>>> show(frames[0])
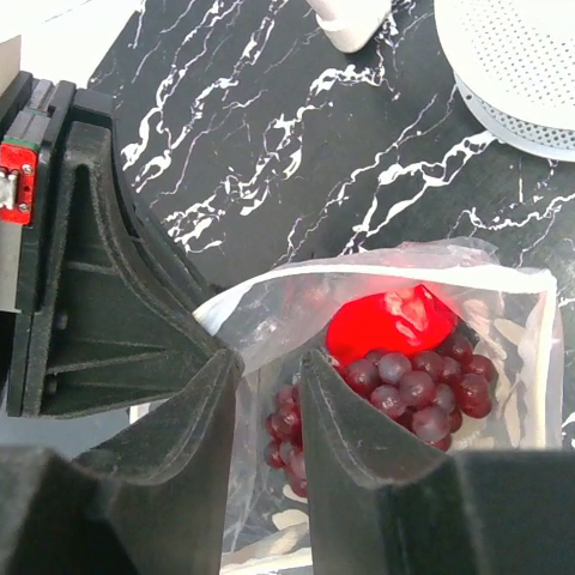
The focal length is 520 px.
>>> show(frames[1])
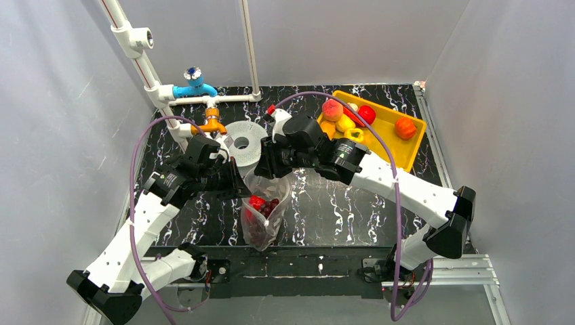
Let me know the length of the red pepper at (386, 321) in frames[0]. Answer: Estimated 0.088 m.
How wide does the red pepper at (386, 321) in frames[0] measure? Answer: 0.040 m
